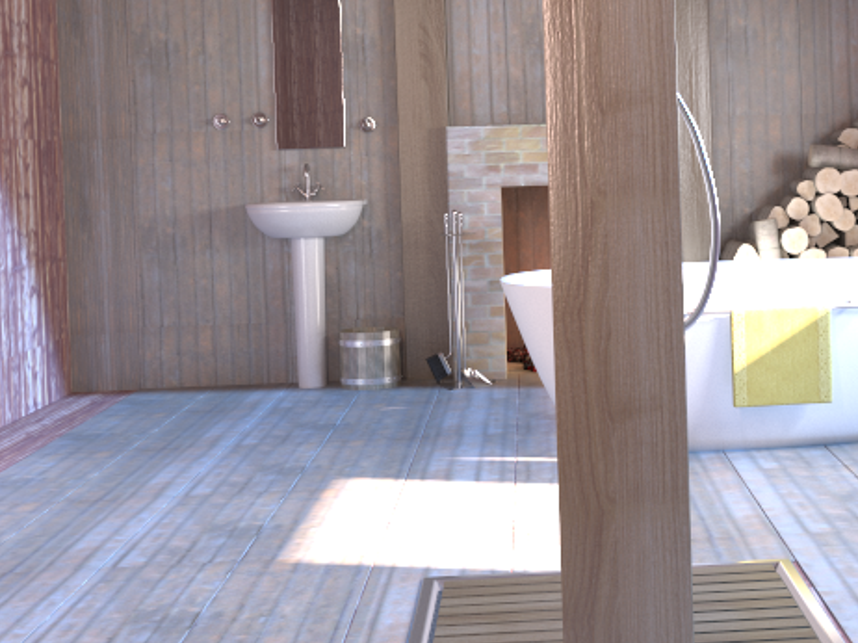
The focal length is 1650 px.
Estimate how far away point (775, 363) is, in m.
5.976
